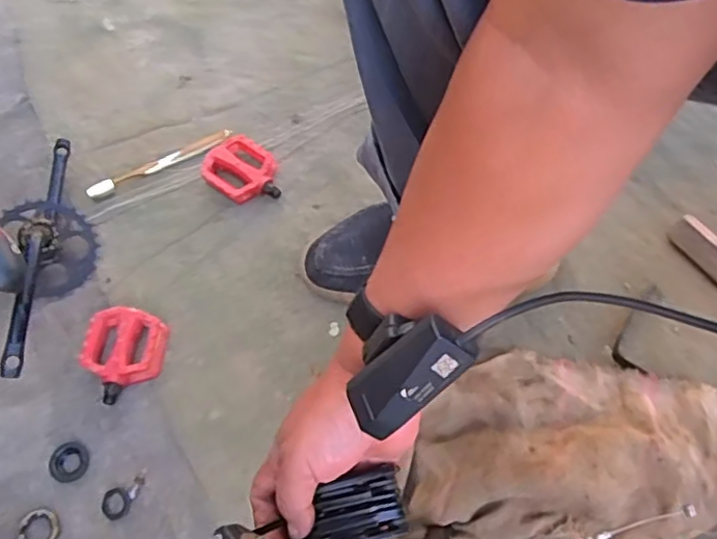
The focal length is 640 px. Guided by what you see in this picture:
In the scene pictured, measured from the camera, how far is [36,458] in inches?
23.89

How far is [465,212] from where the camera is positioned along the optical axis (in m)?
0.311

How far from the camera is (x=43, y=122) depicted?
2.613 ft

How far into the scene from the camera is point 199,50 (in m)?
0.850

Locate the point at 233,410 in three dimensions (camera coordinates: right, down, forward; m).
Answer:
(-0.122, 0.138, 0.624)

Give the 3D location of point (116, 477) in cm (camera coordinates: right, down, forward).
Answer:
(-22.6, 19.4, 59.6)

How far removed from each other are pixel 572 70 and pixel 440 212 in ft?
0.304

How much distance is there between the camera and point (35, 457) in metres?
0.607

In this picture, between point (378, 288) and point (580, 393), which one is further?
point (580, 393)

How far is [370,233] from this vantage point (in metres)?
0.665

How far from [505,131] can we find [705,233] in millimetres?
474

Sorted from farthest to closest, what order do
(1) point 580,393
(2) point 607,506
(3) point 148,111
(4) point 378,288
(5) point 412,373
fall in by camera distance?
(3) point 148,111 > (1) point 580,393 > (2) point 607,506 > (4) point 378,288 > (5) point 412,373

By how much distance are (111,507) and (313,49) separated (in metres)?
0.597

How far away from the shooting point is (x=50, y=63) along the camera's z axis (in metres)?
0.844

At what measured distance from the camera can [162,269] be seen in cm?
70.8

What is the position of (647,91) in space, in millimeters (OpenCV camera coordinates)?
(118, -73, 259)

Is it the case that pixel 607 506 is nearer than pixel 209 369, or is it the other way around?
pixel 607 506

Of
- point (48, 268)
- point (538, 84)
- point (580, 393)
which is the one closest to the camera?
point (538, 84)

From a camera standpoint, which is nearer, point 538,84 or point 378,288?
point 538,84

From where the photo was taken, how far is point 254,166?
0.756 m

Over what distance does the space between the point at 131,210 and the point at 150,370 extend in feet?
0.661

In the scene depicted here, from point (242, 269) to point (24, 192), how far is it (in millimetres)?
290

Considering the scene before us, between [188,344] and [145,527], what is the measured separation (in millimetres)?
177
